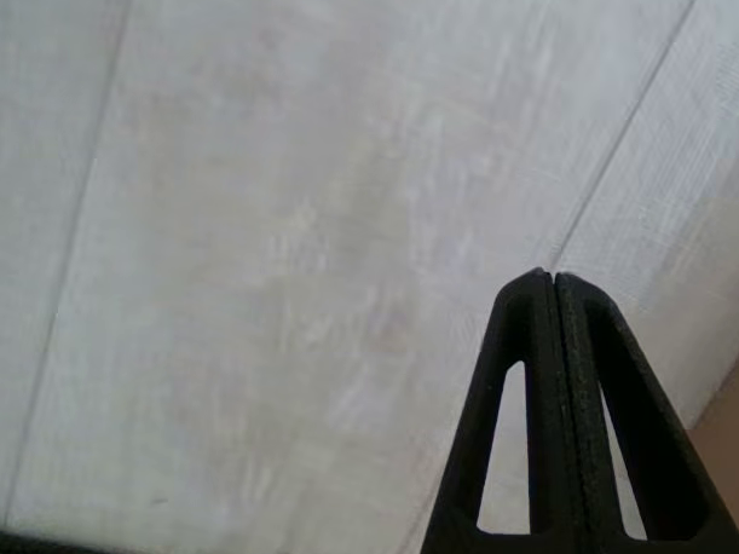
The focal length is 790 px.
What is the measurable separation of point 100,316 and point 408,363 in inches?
5.66

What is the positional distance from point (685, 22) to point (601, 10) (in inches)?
1.30

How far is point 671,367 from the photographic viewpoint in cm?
34.7

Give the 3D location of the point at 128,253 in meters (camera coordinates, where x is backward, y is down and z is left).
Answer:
(-0.370, -0.010, 0.105)

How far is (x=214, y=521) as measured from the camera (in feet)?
1.378

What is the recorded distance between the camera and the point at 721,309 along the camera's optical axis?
33.3 cm

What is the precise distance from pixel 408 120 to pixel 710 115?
0.123m

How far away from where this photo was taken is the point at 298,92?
1.089ft

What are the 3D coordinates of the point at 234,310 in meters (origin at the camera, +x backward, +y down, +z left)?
(-0.372, 0.016, 0.061)

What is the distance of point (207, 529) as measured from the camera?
0.423 m

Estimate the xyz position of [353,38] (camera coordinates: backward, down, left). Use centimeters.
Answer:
(-32.1, -9.4, 0.5)

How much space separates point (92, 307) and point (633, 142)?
25.4 cm

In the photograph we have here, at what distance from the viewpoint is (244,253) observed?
1.184 feet

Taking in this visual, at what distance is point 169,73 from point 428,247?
0.126 m

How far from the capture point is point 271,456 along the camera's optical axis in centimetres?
39.9

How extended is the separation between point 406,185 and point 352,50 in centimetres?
5.8

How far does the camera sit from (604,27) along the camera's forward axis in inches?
11.97

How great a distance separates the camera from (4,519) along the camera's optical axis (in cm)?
43.8
